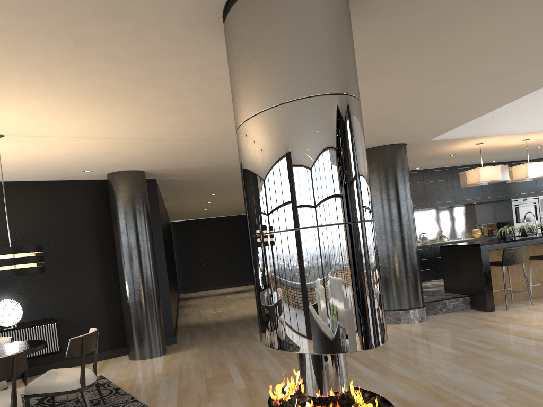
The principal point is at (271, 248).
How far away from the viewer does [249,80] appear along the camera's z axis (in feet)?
7.68

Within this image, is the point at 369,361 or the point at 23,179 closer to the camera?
the point at 369,361

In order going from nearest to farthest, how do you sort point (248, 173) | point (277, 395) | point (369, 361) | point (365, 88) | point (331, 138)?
1. point (331, 138)
2. point (248, 173)
3. point (277, 395)
4. point (365, 88)
5. point (369, 361)

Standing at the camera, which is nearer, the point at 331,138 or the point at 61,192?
the point at 331,138

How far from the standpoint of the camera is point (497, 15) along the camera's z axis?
303 cm

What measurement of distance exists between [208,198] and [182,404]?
7499mm

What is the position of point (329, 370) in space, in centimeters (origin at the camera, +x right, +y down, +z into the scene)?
(30, 64, 243)

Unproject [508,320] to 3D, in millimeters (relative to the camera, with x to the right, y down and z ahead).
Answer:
(3296, 1008, 6502)

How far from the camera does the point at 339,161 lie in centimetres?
214

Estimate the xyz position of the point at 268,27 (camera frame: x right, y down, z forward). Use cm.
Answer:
(-1, -104, 221)

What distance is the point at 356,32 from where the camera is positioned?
304cm

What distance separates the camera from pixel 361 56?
11.4 ft

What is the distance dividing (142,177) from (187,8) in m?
4.62

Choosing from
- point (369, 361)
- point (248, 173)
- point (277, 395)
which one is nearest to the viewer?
point (248, 173)

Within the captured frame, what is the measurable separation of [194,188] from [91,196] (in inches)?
102

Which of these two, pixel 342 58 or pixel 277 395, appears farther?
pixel 277 395

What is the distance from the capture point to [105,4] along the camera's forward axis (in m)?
2.37

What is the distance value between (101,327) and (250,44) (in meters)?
5.79

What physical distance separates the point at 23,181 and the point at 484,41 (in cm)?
600

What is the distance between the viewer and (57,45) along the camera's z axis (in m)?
2.75

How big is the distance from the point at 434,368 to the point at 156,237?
4742 mm

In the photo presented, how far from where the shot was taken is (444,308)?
7.61 m

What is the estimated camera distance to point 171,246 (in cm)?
1295
